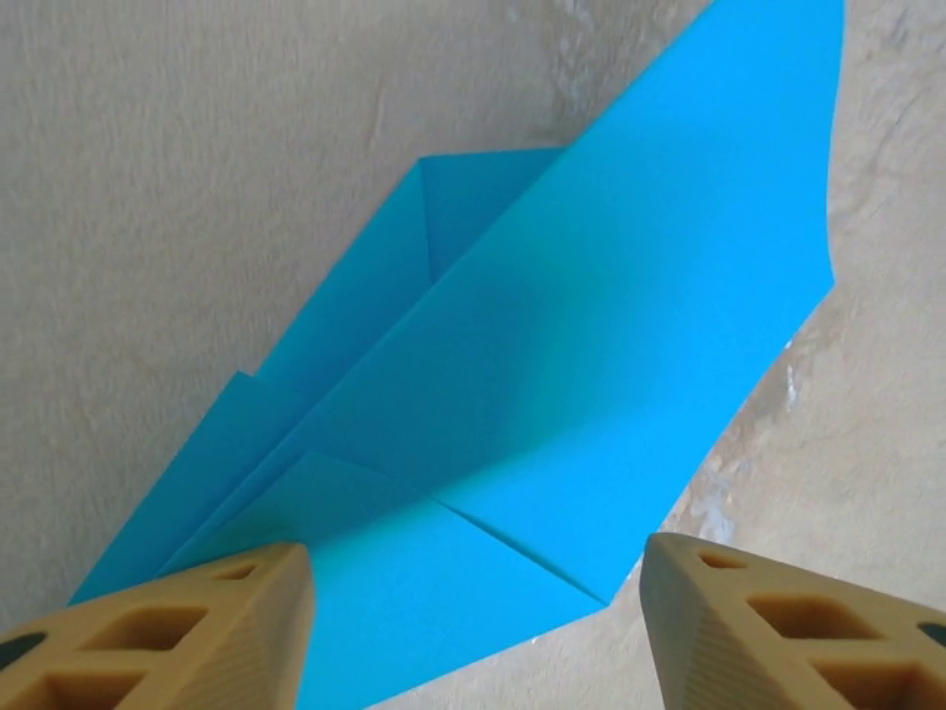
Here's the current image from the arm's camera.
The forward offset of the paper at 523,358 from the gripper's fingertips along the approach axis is 2.1 centimeters.
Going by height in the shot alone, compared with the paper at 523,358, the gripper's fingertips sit lower.
